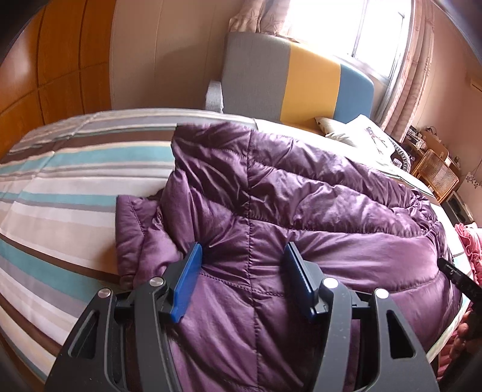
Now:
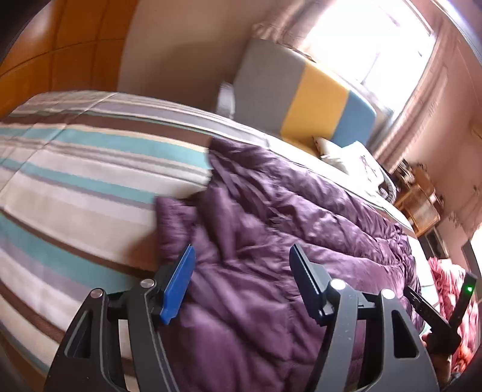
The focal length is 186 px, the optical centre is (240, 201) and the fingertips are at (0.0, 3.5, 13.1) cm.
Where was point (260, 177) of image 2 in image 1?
[229, 156]
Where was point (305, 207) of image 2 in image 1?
[287, 183]
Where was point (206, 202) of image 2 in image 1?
[167, 194]
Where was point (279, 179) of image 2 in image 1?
[255, 154]
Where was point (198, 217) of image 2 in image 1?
[156, 212]
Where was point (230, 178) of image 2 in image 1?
[194, 164]
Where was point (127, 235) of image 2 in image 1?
[101, 241]
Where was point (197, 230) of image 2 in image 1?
[154, 226]
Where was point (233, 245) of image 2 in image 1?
[190, 238]
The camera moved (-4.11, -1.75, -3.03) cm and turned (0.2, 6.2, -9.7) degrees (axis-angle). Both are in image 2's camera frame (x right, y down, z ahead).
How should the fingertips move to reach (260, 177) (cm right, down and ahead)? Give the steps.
Match in image 1: (229, 156)
Lens distortion: small
With the camera's turn undone = (229, 156) rotated by (-0.2, -6.2, 9.7) degrees = (217, 153)
Disparity in x = 217 - 260 = -43 px
Pixels from centre = 217 - 240 = -23 px
Depth = (focal length * move right - pixels from centre * move ahead) / disparity = (186 * (-4.11) - (-23) * (-3.03)) / (-43) = (-764.46 - 69.69) / (-43) = -834.15 / (-43) = 19.4 cm
Right of the camera = (x - centre x) * depth / focal length = (260 - 240) * 19.4 / 186 = 2.1 cm
Down from the camera = (y - centre y) * depth / focal length = (177 - 201) * 19.4 / 186 = -2.5 cm
Offset = (right, down, depth) - fingertips = (2.1, -2.5, 19.4) - (0.0, 3.5, 13.1) = (2.1, -6.0, 6.3) cm
Between the fingers? no
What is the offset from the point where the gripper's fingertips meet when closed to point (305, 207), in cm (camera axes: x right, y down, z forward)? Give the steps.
Match in image 1: (287, 183)
Lens distortion: small
With the camera's turn undone = (287, 183) rotated by (-0.2, -6.2, 9.7) degrees = (268, 190)
Disparity in x = 268 - 305 = -37 px
Pixels from centre = 268 - 240 = 28 px
Depth = (focal length * move right - pixels from centre * move ahead) / disparity = (186 * (-4.11) - 28 * (-3.03)) / (-37) = (-764.46 - (-84.84)) / (-37) = -679.62 / (-37) = 18.4 cm
Right of the camera ≈ 6.7 cm
Down from the camera ≈ 0.6 cm
Offset = (right, down, depth) - fingertips = (6.7, 0.6, 18.4) - (0.0, 3.5, 13.1) = (6.7, -2.9, 5.3) cm
Between the fingers? no
